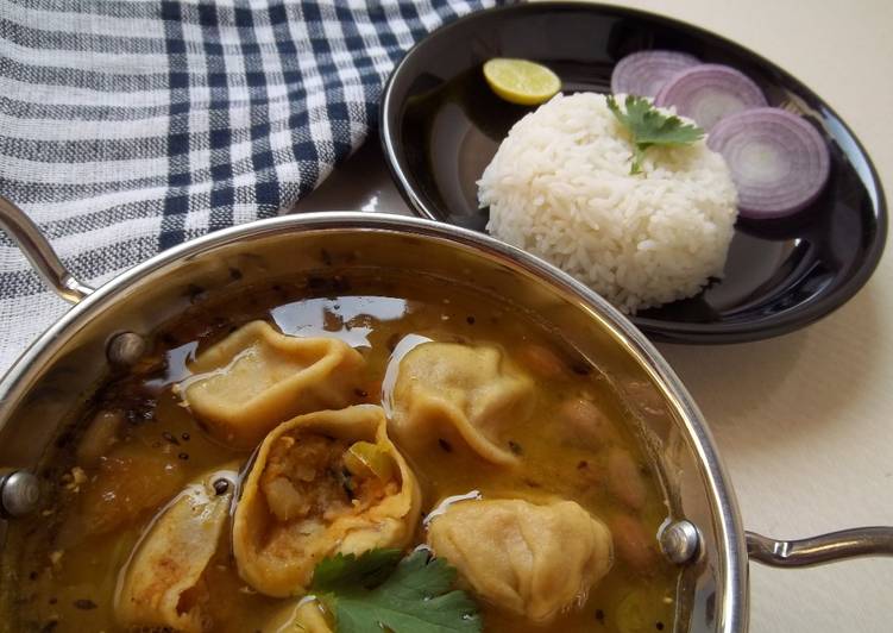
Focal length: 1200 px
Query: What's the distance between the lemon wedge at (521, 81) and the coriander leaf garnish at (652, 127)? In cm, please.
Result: 7.4 cm
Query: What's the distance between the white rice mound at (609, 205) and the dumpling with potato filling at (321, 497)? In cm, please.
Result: 16.8 cm
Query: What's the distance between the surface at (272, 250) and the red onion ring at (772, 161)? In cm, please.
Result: 23.2 cm
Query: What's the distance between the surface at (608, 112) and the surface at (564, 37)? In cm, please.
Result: 6.9 cm
